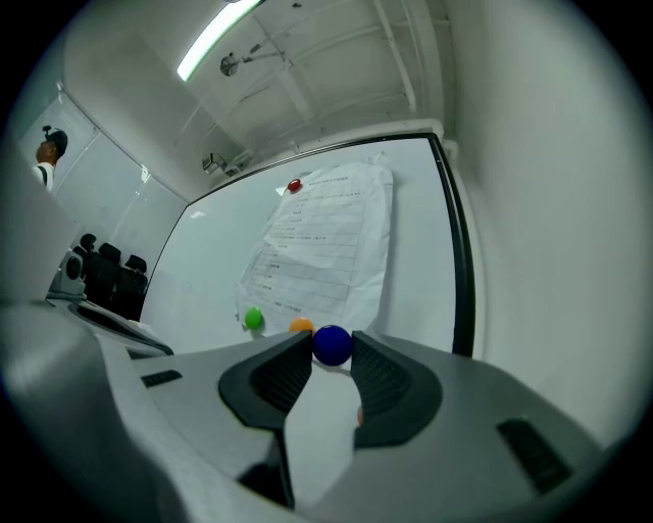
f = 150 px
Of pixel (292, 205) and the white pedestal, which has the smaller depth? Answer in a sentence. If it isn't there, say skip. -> skip
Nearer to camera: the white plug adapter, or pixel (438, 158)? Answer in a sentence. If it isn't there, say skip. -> skip
